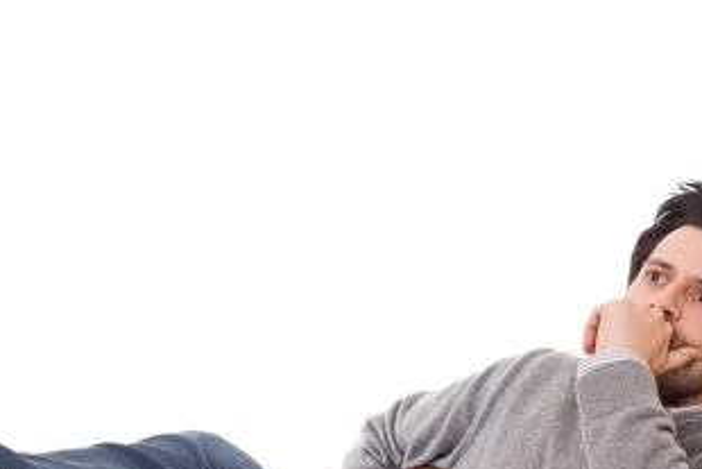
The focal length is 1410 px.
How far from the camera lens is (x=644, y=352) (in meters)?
2.05

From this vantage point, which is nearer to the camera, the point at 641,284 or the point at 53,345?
the point at 641,284

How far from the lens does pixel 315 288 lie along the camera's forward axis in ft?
11.1

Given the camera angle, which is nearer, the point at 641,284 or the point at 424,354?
the point at 641,284

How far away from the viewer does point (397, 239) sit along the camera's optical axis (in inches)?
134

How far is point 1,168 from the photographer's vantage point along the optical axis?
3345mm

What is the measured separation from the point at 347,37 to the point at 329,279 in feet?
1.96

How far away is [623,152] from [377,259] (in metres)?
0.64

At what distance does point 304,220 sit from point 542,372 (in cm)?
131

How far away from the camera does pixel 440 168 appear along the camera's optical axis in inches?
136

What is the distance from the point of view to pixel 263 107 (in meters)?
3.46

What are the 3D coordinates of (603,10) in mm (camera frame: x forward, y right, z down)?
(3489, 611, -542)

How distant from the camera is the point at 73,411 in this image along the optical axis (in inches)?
130

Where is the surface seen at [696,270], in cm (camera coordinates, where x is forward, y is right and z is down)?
(220, 53, 6)

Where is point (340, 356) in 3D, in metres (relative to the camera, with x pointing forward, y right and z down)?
(3.36, -0.02, 0.29)

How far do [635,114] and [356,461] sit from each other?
4.99 ft

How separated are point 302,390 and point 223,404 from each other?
193 mm

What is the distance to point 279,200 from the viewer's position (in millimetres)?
3429

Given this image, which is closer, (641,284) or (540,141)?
(641,284)

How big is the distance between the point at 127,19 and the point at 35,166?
0.43m

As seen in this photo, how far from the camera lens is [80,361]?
10.9 ft
